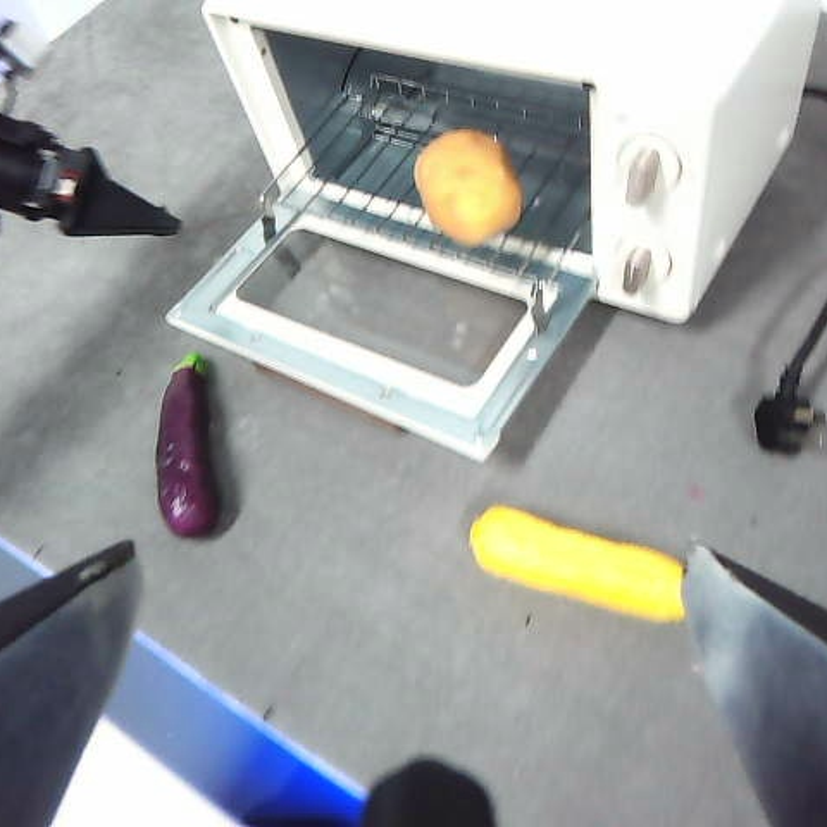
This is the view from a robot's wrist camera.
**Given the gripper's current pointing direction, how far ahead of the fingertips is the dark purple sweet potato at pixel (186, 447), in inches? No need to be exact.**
The dark purple sweet potato at pixel (186, 447): 15 in.

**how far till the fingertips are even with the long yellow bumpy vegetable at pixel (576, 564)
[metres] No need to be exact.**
Close to 0.26 m.

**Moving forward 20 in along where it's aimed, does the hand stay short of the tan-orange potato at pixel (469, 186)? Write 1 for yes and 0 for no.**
0

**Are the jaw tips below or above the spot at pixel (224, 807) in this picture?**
The jaw tips appear above the spot at pixel (224, 807) in the picture.

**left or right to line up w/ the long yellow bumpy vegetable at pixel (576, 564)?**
Right for the long yellow bumpy vegetable at pixel (576, 564).

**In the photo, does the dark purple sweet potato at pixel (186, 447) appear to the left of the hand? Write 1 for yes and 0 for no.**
1

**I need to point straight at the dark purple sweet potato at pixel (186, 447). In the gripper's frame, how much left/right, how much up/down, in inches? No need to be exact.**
The alignment correction needed for the dark purple sweet potato at pixel (186, 447) in the tool frame is 6 in left and 6 in down.

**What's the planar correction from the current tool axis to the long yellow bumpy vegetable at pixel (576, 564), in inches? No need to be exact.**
In the gripper frame, pointing the fingers straight at the long yellow bumpy vegetable at pixel (576, 564) calls for a shift of 4 in right and 7 in down.

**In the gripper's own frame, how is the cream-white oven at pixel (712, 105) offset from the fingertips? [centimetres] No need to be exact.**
The hand-frame displacement from the fingertips to the cream-white oven at pixel (712, 105) is 15 cm right, 7 cm up and 30 cm forward.

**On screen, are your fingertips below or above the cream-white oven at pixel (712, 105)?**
In the image, the fingertips are below the cream-white oven at pixel (712, 105).

